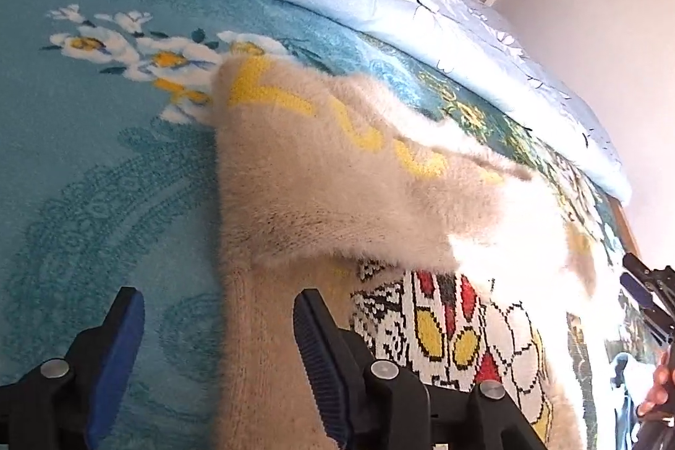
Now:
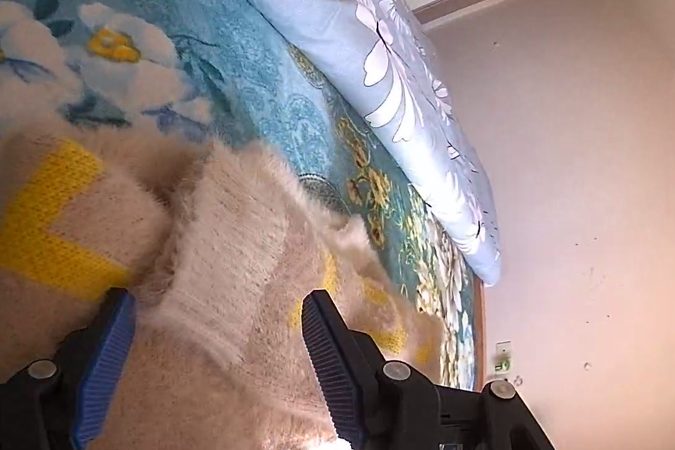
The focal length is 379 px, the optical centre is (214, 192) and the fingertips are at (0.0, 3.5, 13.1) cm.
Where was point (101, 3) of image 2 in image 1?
[228, 30]
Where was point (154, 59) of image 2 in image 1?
[272, 52]
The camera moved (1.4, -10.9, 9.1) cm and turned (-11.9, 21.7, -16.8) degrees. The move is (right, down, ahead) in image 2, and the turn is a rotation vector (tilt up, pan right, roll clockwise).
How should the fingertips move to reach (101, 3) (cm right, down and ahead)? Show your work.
In image 1: (228, 30)
Lens distortion: too large to triangulate
Depth by eye ≈ 18.2 cm
Right of the camera ≈ -6.1 cm
Down from the camera ≈ -10.4 cm
From the fingertips = (right, down, depth) - fingertips = (-6.1, -10.4, 18.2) - (0.0, 3.5, 13.1) = (-6.1, -13.9, 5.1) cm
Would the fingertips close on that exact spot? no
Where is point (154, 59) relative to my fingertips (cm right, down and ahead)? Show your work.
In image 1: (272, 52)
Lens distortion: small
Without the rotation = (272, 52) rotated by (11.9, -21.7, 16.8) degrees = (182, -41)
Parallax in y = -41 - 59 = -100 px
Pixels from centre = -41 - 192 = -233 px
Depth = (focal length × move down - pixels from centre × move ahead) / parallax = (379 × (-10.9) - (-233) × 9.1) / (-100) = (-4131.1 - (-2120.3)) / (-100) = -2010.8 / (-100) = 20.1 cm
Right of the camera ≈ -3.4 cm
Down from the camera ≈ -7.5 cm
From the fingertips = (right, down, depth) - fingertips = (-3.4, -7.5, 20.1) - (0.0, 3.5, 13.1) = (-3.4, -11.0, 7.0) cm
Would the fingertips close on that exact spot? no
